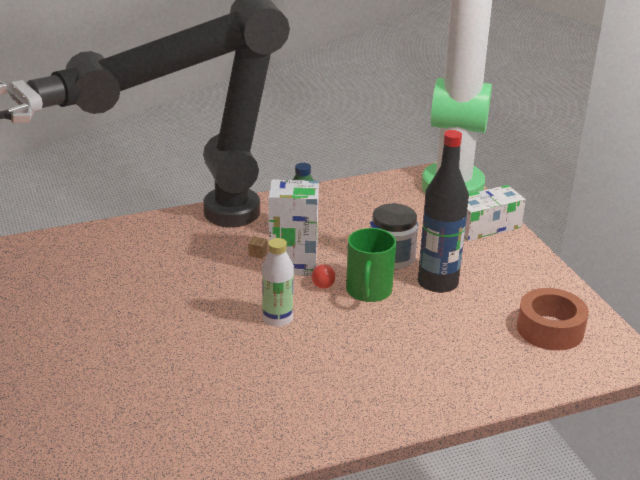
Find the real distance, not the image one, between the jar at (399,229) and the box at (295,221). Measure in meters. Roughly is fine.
0.2
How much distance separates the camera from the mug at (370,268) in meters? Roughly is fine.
1.8
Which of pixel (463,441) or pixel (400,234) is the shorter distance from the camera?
pixel (463,441)
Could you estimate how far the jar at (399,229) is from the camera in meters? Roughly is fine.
1.9
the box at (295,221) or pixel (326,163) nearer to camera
box at (295,221)
